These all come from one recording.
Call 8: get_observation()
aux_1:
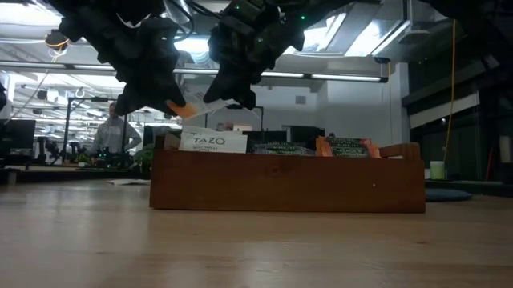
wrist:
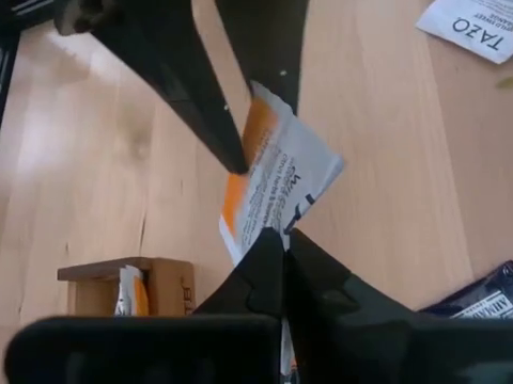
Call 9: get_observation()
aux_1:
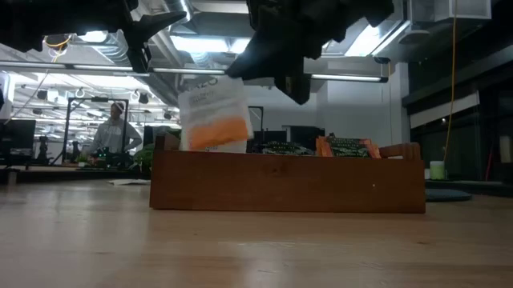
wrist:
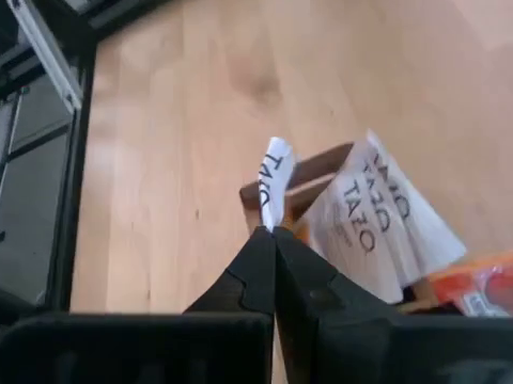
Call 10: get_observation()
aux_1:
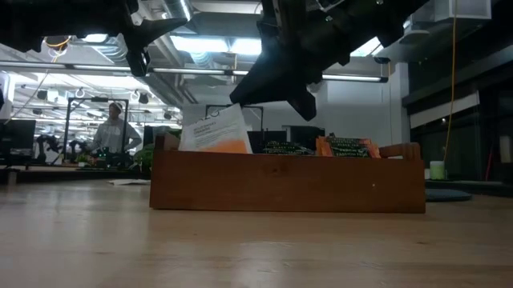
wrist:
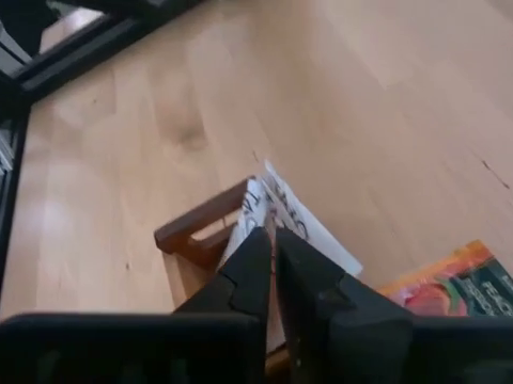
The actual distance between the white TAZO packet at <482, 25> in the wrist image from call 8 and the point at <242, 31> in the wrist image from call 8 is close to 7.8 inches.
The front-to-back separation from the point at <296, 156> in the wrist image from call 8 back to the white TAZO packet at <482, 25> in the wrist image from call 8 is 5.0 inches.
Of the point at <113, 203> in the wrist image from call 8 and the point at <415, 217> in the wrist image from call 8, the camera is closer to the point at <415, 217> in the wrist image from call 8.
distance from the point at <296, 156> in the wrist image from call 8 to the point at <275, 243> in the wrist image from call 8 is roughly 1.3 inches
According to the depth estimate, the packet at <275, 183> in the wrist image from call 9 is 5.4 inches from the camera.
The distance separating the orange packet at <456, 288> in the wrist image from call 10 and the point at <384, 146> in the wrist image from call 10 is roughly 3.9 inches.
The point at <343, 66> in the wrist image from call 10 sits 11.1 inches from the camera.
